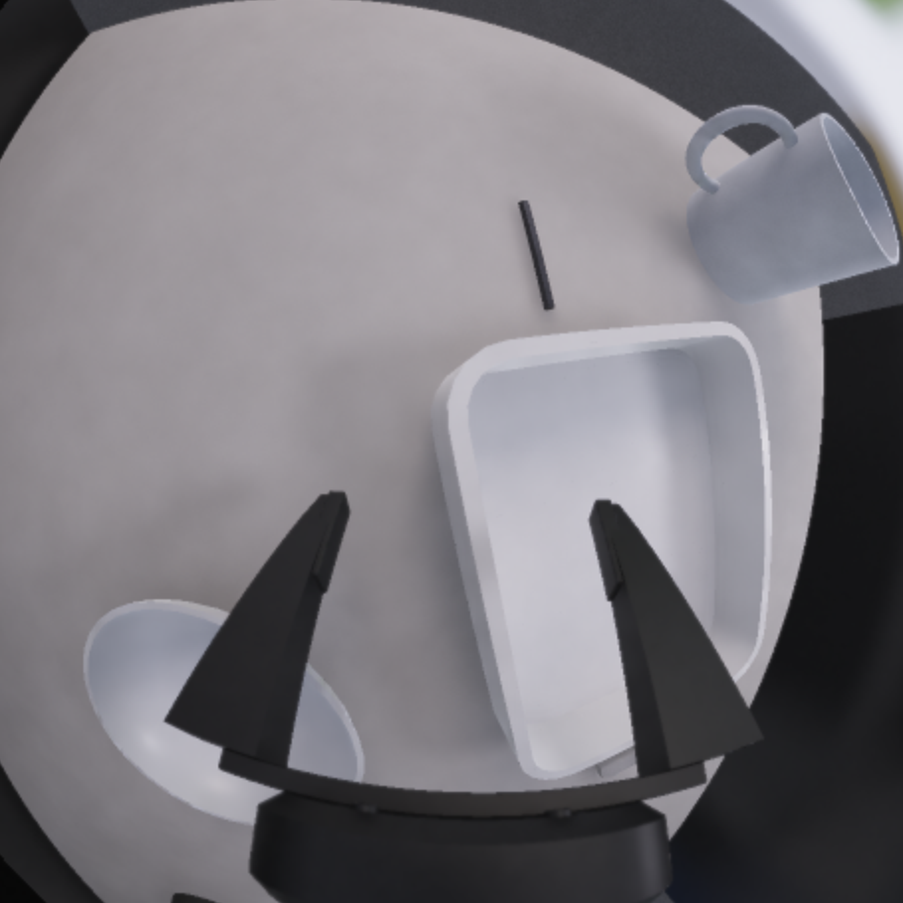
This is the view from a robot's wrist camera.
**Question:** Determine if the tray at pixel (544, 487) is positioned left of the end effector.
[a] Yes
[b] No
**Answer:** b

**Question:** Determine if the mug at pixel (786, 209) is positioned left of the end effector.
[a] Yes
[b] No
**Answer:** b

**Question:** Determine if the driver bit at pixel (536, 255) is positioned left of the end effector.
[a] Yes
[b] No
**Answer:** b

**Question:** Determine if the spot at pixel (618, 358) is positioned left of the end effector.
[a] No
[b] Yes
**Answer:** a

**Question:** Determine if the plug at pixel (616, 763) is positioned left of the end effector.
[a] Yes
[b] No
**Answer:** b

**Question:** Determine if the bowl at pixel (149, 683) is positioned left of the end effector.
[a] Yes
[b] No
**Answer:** a

